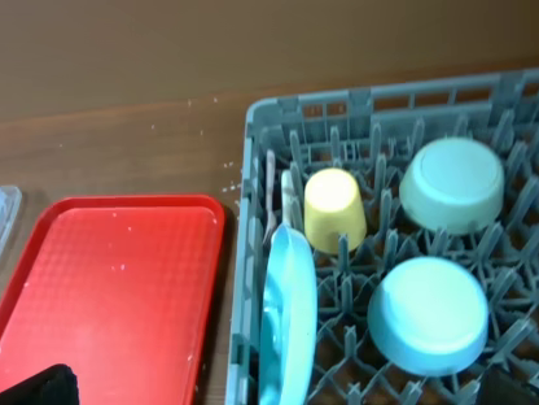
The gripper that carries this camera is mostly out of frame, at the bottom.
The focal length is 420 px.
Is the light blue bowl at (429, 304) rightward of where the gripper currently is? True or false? true
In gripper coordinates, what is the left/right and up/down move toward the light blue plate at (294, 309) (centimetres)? 1.1 cm right, then 10.3 cm down
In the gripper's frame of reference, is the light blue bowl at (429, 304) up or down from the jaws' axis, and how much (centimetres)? 15.1 cm down
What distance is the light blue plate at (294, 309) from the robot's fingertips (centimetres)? 20.5 cm
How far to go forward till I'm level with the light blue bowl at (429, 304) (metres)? 0.255 m
